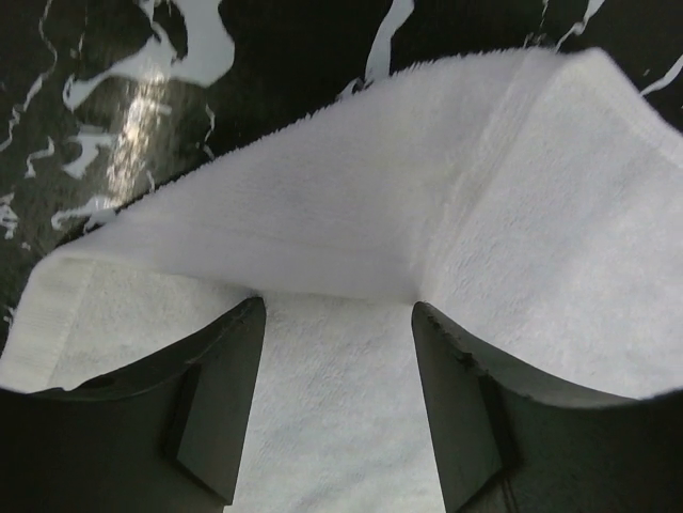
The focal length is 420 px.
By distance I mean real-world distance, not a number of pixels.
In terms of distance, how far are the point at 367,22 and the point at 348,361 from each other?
12.2 cm

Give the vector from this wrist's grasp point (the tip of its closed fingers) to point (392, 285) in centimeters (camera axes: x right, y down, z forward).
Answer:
(2.1, -1.0, 1.0)

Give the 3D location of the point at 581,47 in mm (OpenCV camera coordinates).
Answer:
(79, -71, 137)

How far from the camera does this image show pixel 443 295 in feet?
0.547

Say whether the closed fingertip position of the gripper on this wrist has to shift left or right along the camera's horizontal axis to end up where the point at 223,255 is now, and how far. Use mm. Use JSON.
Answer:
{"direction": "left", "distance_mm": 39}

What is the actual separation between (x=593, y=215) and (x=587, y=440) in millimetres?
143

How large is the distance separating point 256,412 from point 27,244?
0.103 metres

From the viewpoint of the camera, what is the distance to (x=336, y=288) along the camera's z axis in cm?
15.5

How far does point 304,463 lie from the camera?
191mm

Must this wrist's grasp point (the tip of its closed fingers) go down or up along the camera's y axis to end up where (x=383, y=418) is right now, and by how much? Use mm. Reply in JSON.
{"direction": "down", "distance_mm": 52}

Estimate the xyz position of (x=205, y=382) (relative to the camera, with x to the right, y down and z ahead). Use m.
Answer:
(-0.030, 0.026, 0.090)

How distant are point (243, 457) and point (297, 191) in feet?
0.401

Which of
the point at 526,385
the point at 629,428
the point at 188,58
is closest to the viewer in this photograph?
the point at 629,428

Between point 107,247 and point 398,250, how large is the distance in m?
0.098

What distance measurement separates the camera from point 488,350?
9.8 cm

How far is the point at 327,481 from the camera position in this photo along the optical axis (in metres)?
0.200

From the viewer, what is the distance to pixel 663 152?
0.159 m

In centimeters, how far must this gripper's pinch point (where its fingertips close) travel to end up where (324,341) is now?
2.1

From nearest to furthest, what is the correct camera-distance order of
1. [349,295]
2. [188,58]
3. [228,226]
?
[188,58] < [228,226] < [349,295]

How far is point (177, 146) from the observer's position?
12.5 cm

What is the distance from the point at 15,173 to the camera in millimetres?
120

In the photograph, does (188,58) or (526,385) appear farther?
(188,58)

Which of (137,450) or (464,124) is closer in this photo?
(137,450)

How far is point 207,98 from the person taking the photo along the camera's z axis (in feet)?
0.398

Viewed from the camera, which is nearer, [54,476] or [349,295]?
[54,476]

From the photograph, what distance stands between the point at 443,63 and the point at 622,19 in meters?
0.063

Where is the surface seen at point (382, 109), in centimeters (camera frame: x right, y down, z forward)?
(1.3, -4.8, 13.2)
